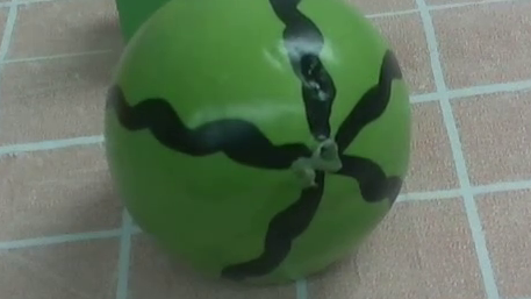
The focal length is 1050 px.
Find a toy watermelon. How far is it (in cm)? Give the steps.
Pixel: (257, 129)
Endpoints: (106, 127), (409, 127)
Size in the image = 409 - 106 = 303 px
True size ≈ 7.3 cm
Distance from the camera = focal length × true size / size in the image = 1050 × 7.3 / 303 = 25.3 cm
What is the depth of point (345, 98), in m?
0.238
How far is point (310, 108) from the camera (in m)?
0.234
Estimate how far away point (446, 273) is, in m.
0.279
